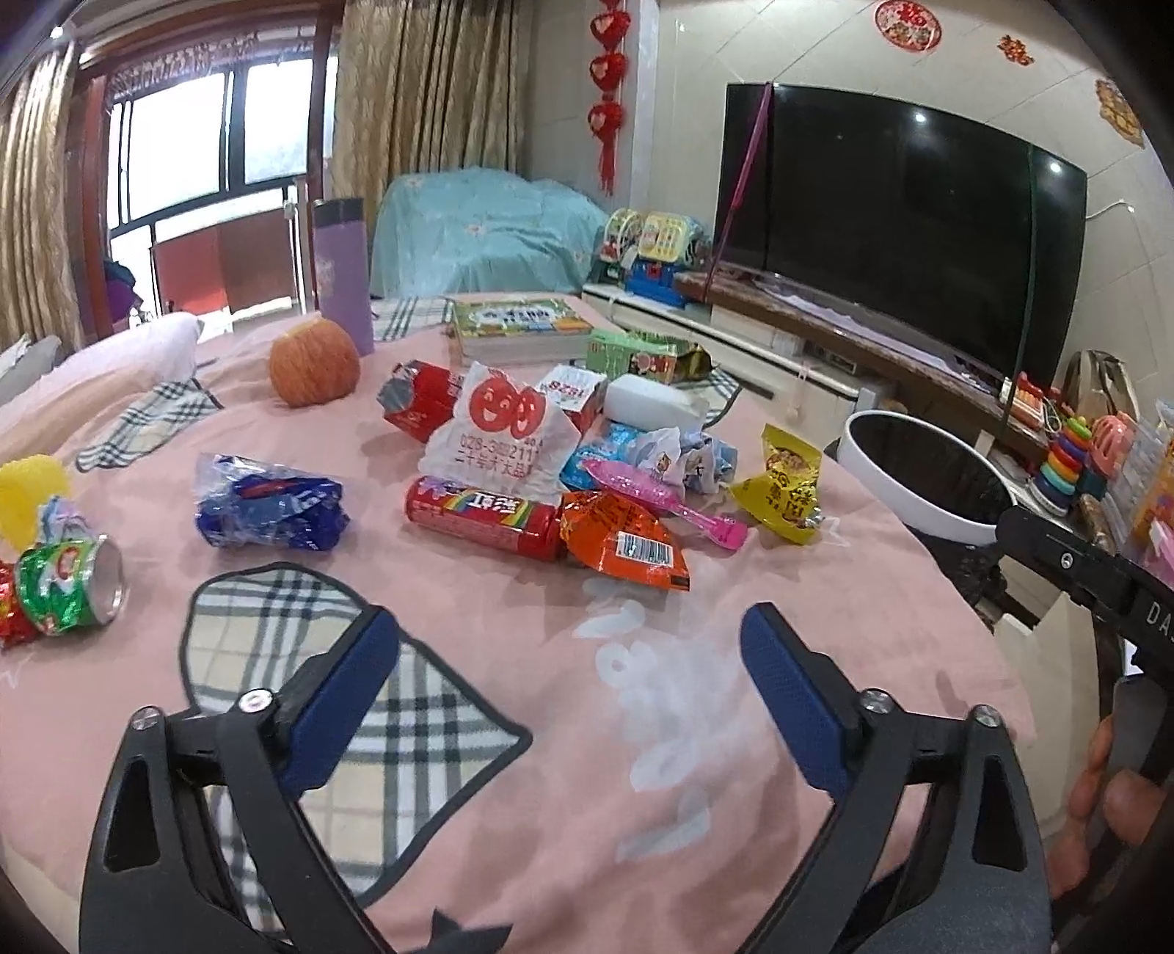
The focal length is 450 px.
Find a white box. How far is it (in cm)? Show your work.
Position in the image: (650, 401)
Opposite edges: (606, 392), (704, 422)
Size in the image = sqrt((704 - 606)**2 + (422 - 392)**2) = 102 px
Actual size ~ 8.1 cm
Depth = focal length * actual size / size in the image = 450 * 8.1 / 102 = 35.7 cm
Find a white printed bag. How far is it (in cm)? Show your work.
Position in the image: (500, 434)
Opposite edges: (449, 419), (567, 459)
Size in the image = sqrt((567 - 449)**2 + (459 - 419)**2) = 125 px
Actual size ~ 7.5 cm
Depth = focal length * actual size / size in the image = 450 * 7.5 / 125 = 27.0 cm
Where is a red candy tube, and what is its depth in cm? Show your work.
Position in the image: (481, 516)
Opposite edges: (480, 544), (491, 494)
Size in the image = sqrt((491 - 480)**2 + (544 - 494)**2) = 51 px
Actual size ~ 2.8 cm
Depth = focal length * actual size / size in the image = 450 * 2.8 / 51 = 24.7 cm
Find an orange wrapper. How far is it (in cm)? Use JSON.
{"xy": [632, 544], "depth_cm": 22.2}
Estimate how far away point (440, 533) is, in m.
0.253
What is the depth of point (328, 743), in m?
0.066
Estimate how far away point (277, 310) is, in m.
2.919
